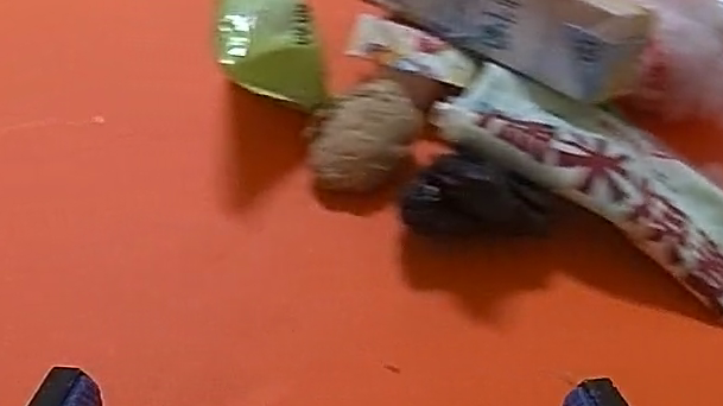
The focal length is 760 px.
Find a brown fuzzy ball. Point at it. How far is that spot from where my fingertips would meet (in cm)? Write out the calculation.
Where the fingertips would meet: at (327, 387), depth ≈ 13.1 cm
Brown fuzzy ball: at (368, 129), depth ≈ 30.5 cm
Ahead = object depth − fingertip depth = 30.5 − 13.1 = 17.4 cm
Right of the fingertips ≈ 1.6 cm
Down from the fingertips ≈ -5.9 cm
Total distance = √(ahead² + right² + down²) = √(17.4² + 1.6² + (-5.9)²) = 18.4 cm
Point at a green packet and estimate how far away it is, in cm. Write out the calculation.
Location: (262, 23)
Opposite edges: (215, 37), (312, 12)
Apparent span = √((312 − 215)² + (37 − 12)²) = 100 px
True span ≈ 4.3 cm
Depth = focal length × true span ÷ apparent span = 760 × 4.3 ÷ 100 = 32.7 cm
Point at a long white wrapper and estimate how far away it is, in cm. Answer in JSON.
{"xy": [593, 157], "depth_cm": 29.7}
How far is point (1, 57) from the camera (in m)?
0.340
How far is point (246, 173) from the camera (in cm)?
31.1
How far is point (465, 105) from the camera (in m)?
0.301
